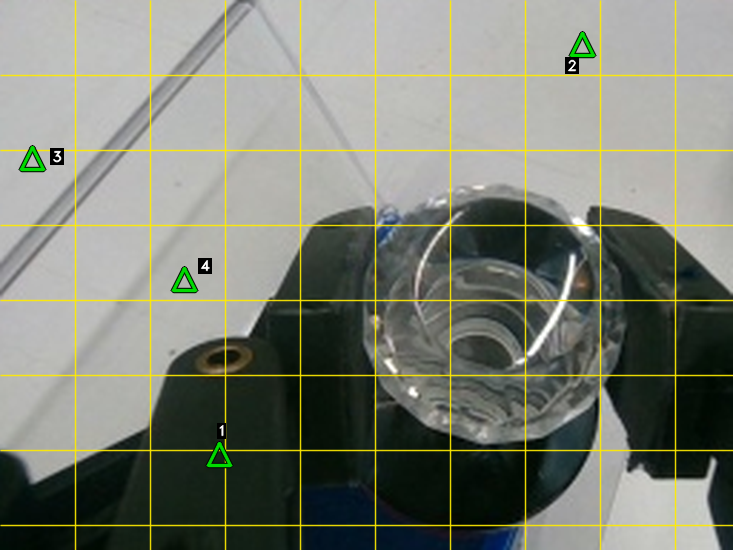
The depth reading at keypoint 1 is 64mm.
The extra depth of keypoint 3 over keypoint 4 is 36mm.
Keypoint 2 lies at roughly 278mm from the camera.
